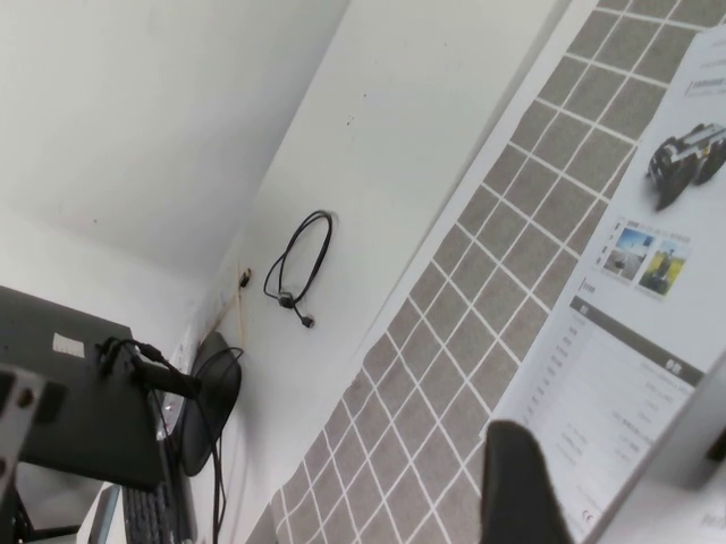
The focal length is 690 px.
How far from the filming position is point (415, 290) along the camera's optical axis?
60.4 centimetres

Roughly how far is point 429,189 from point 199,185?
25.45 inches

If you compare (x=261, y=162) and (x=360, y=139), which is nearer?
(x=360, y=139)

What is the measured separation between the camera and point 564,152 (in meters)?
0.49

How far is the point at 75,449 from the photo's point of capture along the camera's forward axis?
2.312 feet

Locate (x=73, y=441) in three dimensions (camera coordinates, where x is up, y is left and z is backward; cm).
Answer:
(-15.9, 29.6, -71.4)

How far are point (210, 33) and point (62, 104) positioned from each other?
251 mm

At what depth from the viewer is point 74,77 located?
1051 mm

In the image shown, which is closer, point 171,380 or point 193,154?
point 171,380

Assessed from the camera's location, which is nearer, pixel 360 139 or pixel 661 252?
pixel 661 252

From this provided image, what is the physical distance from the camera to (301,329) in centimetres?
81.3

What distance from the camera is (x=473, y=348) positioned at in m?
0.50

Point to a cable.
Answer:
[298,265]

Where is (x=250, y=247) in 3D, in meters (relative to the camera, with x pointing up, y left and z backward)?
(0.064, 0.179, -1.115)

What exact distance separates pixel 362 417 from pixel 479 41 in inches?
14.58

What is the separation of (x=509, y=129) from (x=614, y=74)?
103 millimetres

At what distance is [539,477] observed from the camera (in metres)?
0.09

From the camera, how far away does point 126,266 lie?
1224 millimetres
